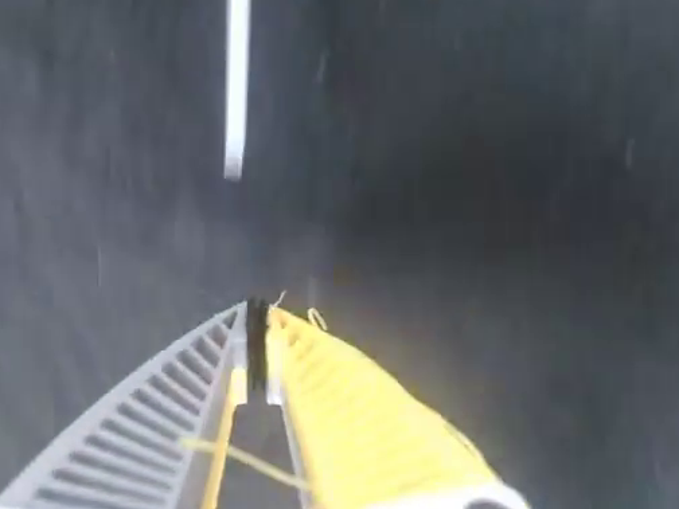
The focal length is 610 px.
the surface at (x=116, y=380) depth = 170 mm
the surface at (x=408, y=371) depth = 160 mm
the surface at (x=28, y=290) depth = 165 mm
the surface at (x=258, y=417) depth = 167 mm
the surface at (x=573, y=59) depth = 135 mm
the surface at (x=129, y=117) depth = 147 mm
